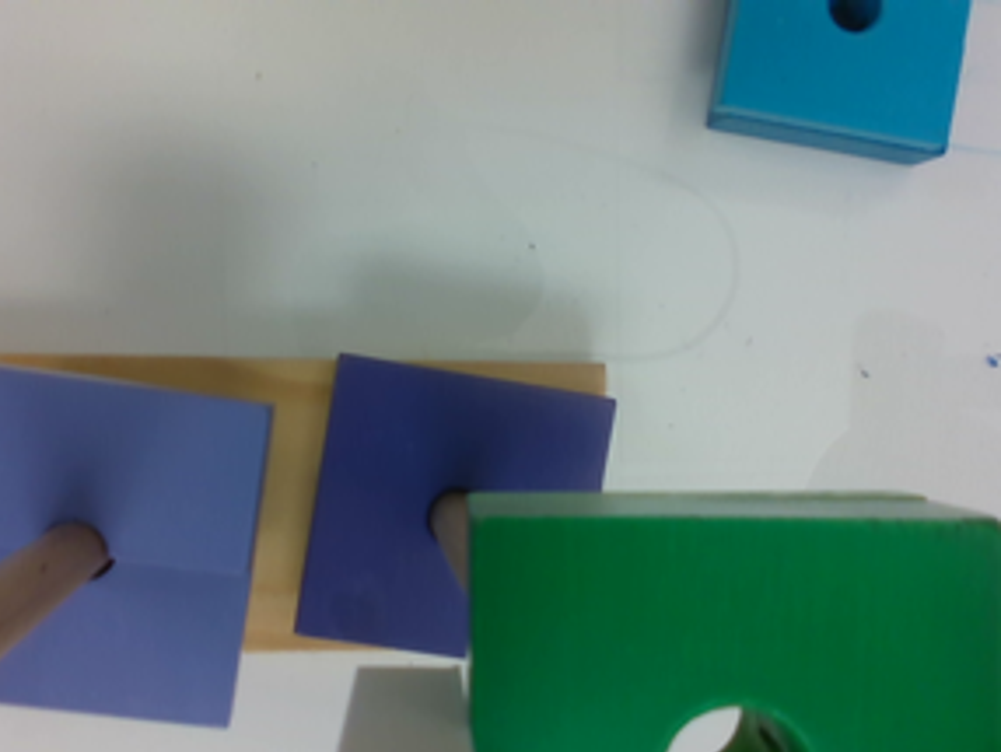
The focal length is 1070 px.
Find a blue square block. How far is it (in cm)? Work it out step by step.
Location: (838, 71)
Endpoints: (722, 47), (957, 86)
Span in pixels = sqrt((957 - 722)**2 + (86 - 47)**2) = 238 px
True span ~ 6.9 cm
Distance = focal length * true span / span in pixels = 1070 * 6.9 / 238 = 31.0 cm
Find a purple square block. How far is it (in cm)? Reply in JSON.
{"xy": [379, 498], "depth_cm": 29.1}
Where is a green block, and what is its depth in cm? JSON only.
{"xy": [792, 631], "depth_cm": 10.8}
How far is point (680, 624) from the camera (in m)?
0.11
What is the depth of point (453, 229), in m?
0.33
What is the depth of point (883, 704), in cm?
10.9
